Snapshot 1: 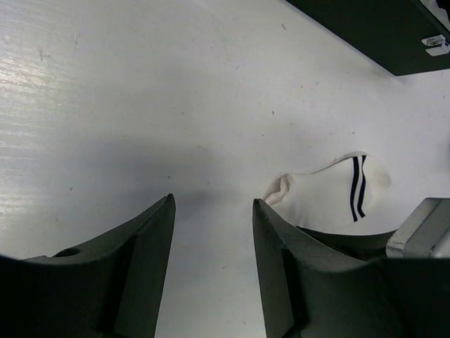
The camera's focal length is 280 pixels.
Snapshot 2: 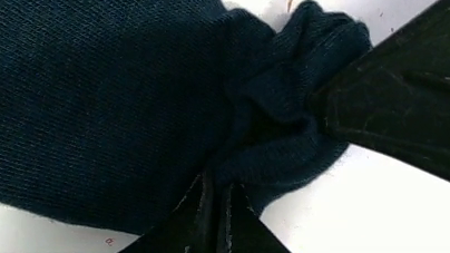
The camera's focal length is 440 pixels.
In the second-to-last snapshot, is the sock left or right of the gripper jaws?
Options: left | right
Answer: right
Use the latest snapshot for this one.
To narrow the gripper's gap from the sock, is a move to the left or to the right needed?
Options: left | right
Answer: left
